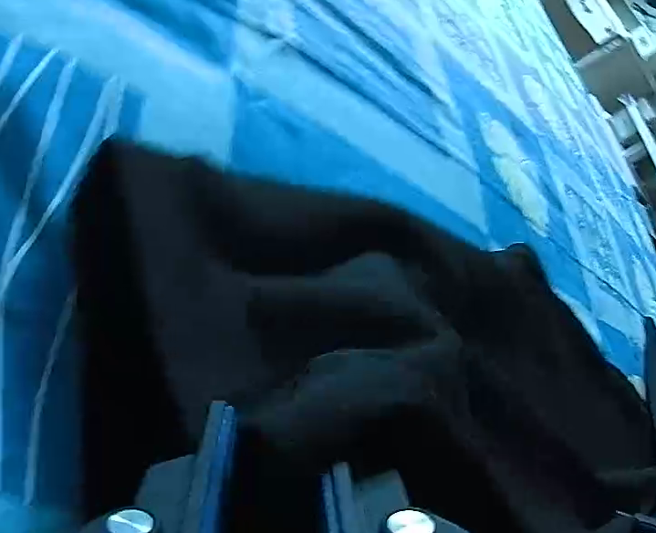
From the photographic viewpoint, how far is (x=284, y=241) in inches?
7.59

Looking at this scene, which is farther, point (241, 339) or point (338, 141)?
point (338, 141)

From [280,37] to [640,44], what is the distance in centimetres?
270.2

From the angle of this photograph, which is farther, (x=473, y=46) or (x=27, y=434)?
(x=473, y=46)

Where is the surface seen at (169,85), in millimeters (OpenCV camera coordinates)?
(-65, -76, 219)

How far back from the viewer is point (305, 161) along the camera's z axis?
0.262 metres

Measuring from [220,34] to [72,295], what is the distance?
169mm

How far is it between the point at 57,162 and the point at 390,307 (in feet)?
0.406

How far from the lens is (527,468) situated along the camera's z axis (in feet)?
0.901

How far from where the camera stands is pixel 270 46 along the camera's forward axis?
0.289 metres

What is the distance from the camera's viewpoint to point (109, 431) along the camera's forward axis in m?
0.139

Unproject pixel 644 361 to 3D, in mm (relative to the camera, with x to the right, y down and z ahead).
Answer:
(396, 115, 613)

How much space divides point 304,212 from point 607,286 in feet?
1.715

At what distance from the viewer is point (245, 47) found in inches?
10.72

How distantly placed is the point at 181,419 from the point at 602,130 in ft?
4.369

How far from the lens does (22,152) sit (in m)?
0.156

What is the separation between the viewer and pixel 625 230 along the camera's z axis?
848mm

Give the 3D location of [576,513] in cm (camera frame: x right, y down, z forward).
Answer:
(15.7, 15.1, 30.1)

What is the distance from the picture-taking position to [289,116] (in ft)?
0.890

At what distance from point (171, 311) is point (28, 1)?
144 mm

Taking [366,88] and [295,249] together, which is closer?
[295,249]

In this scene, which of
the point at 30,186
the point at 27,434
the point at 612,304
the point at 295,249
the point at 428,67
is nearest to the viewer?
the point at 27,434

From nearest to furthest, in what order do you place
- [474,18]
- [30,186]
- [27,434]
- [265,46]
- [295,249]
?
[27,434] → [30,186] → [295,249] → [265,46] → [474,18]
